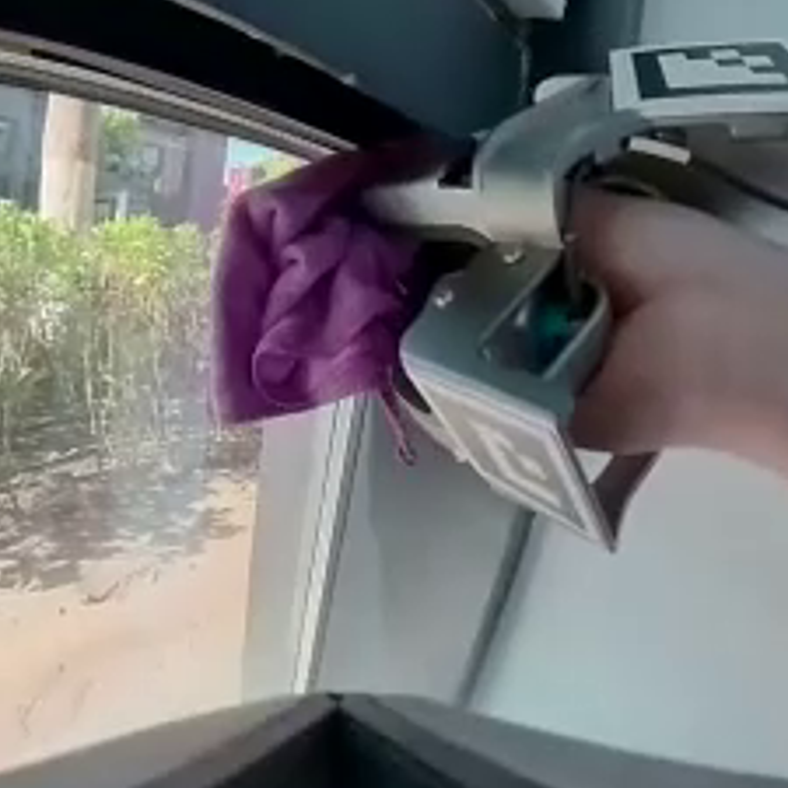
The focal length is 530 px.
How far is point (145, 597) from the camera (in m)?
1.011
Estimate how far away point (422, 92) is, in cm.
18.9
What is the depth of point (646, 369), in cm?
11.0
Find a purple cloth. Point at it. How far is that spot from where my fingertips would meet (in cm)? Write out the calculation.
Where the fingertips would meet: at (364, 675), depth ≈ 11.0 cm
Purple cloth: at (316, 299), depth ≈ 20.4 cm
Forward = object depth − fingertip depth = 20.4 − 11.0 = 9.4 cm
Right of the fingertips ≈ -1.2 cm
Down from the fingertips ≈ -10.6 cm
Total distance = √(forward² + right² + down²) = √(9.4² + (-1.2)² + (-10.6)²) = 14.2 cm
